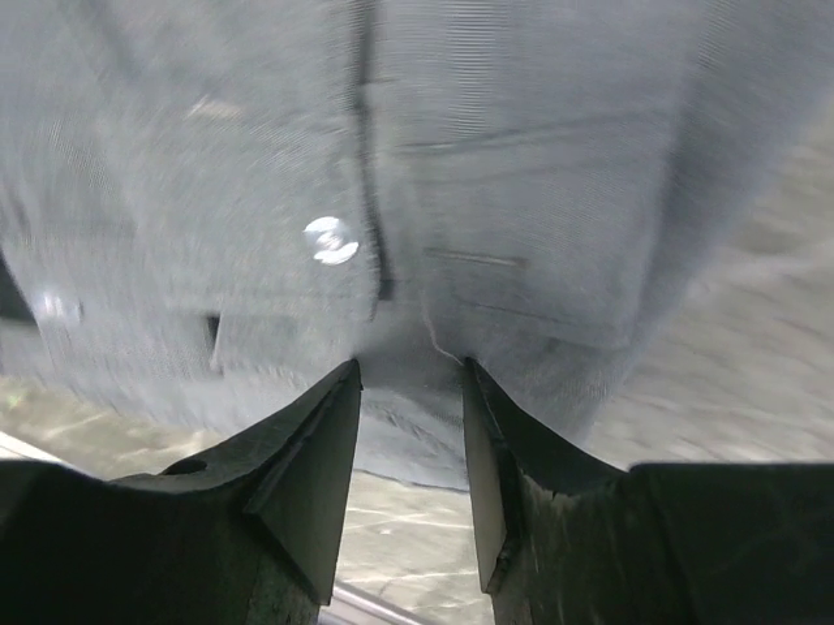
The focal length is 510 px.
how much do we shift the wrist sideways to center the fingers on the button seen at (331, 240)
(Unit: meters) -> Left: 0.019 meters.
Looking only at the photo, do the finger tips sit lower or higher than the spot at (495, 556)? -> Higher.
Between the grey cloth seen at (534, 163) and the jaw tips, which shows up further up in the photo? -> The grey cloth seen at (534, 163).
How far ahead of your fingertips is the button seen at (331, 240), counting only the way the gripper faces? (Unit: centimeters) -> 1.4 centimeters.
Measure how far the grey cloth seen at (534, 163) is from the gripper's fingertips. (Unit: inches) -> 2.8 inches.
